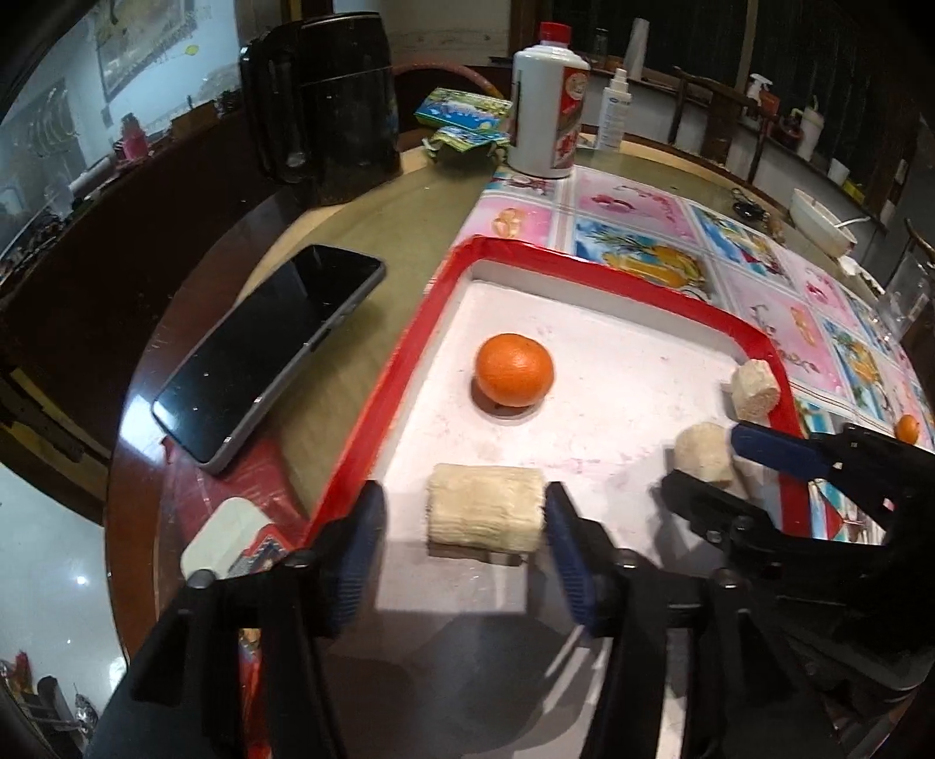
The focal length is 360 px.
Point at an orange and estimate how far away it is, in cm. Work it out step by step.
Location: (514, 372)
Edges: (475, 370), (553, 370)
Apparent size = 553 - 475 = 78 px
Actual size ≈ 3.2 cm
Distance from the camera = focal length × actual size / apparent size = 360 × 3.2 / 78 = 14.8 cm
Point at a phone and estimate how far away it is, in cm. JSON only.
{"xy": [212, 401], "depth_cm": 15.5}
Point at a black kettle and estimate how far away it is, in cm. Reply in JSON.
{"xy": [349, 132], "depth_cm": 30.6}
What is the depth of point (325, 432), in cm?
18.8
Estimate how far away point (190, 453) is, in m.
0.139
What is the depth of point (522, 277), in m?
0.198
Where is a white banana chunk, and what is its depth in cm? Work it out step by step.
Location: (478, 507)
Edges: (429, 506), (542, 511)
Apparent size = √((542 - 429)² + (511 - 506)²) = 113 px
Actual size ≈ 3.6 cm
Distance from the camera = focal length × actual size / apparent size = 360 × 3.6 / 113 = 11.5 cm
